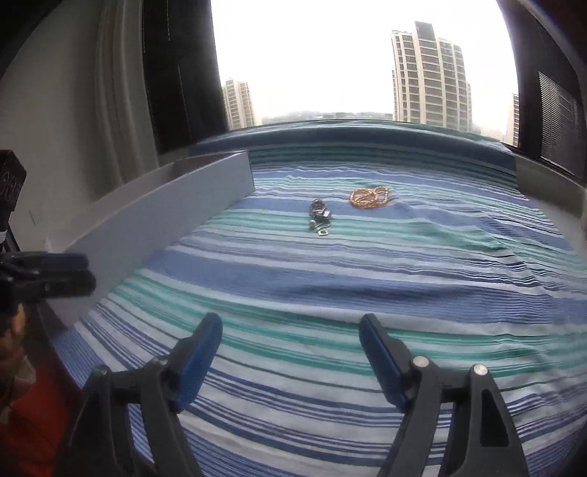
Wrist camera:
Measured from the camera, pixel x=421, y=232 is 0.304 meters away.
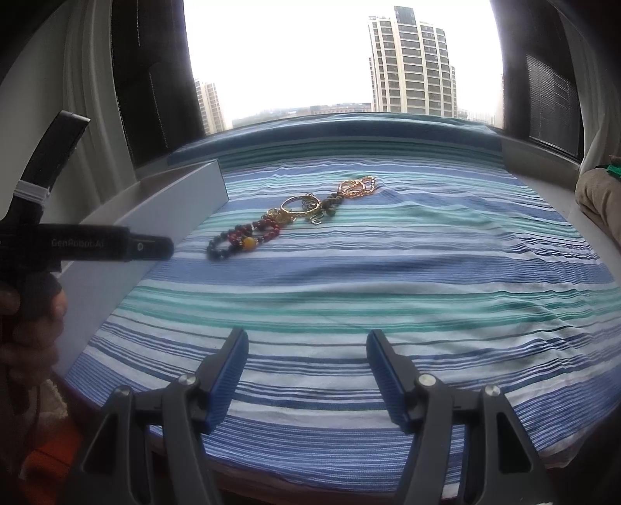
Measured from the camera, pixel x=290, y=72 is 0.684 meters away.
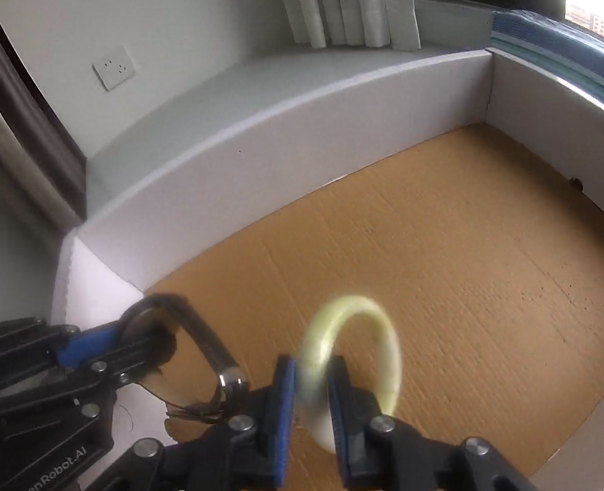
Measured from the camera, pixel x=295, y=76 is 0.528 meters away.
